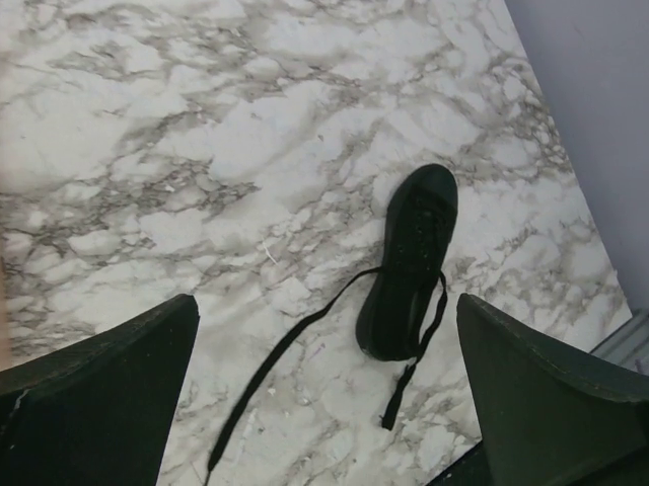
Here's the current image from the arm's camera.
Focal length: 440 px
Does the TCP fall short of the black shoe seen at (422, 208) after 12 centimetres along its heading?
Yes.
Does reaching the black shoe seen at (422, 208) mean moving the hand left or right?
Right.
